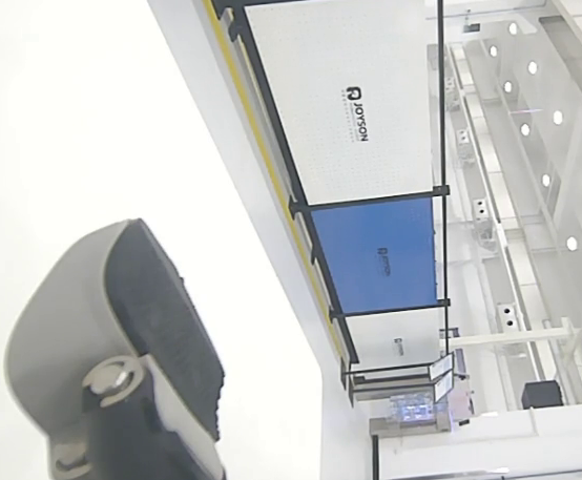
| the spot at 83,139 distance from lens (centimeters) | 32.9 |
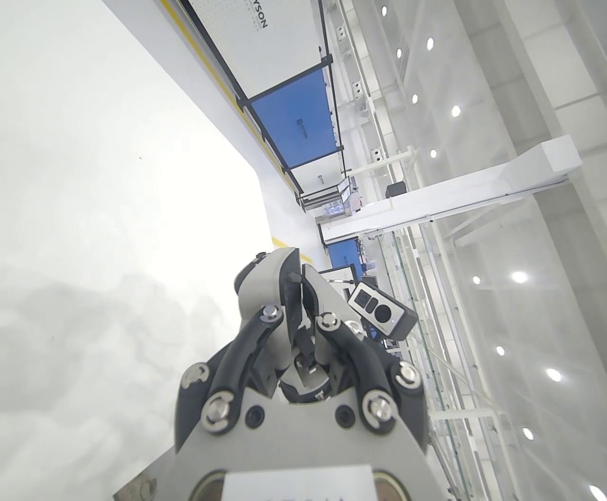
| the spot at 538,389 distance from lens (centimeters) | 290.8 |
